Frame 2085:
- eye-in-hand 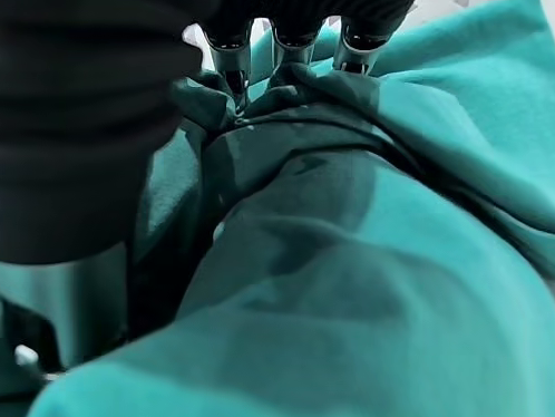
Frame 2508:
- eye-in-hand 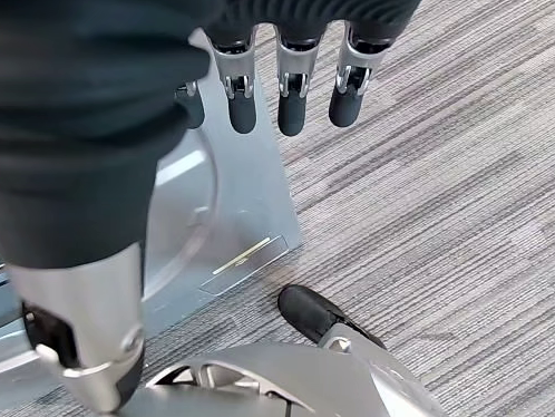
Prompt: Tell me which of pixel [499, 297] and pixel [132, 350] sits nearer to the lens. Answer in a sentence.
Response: I'd say pixel [132, 350].

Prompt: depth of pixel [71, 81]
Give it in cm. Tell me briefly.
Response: About 4.7 cm from the camera.

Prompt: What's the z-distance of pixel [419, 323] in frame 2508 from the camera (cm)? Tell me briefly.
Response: 54.4 cm from the camera.

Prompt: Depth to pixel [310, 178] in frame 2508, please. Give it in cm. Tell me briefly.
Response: Close to 63.3 cm.

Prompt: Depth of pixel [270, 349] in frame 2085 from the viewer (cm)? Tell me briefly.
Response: Estimated at 6.9 cm.

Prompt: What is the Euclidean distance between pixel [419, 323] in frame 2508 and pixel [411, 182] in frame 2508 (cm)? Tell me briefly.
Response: Somewhere around 23.0 cm.

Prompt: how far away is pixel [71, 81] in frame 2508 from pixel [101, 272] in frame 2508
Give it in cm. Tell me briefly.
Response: 3.9 cm or so.

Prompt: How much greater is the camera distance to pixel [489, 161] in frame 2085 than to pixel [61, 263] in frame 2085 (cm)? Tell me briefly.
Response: Roughly 6.1 cm farther from the camera.

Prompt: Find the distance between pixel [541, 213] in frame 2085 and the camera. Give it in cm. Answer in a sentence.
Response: The camera is 12.7 cm from pixel [541, 213] in frame 2085.

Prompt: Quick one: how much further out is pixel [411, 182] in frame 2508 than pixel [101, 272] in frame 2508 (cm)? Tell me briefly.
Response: 54.0 cm behind.

